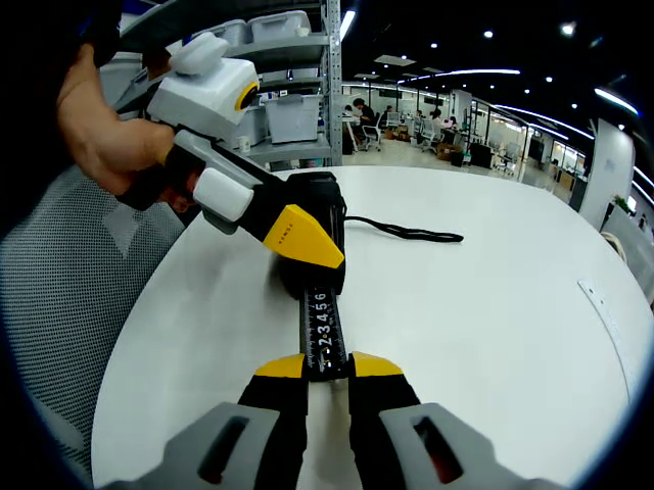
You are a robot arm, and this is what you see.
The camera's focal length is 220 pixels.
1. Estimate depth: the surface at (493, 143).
about 375.6 centimeters
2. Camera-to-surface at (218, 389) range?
about 10.6 centimeters
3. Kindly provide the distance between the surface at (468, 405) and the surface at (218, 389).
about 16.2 centimeters
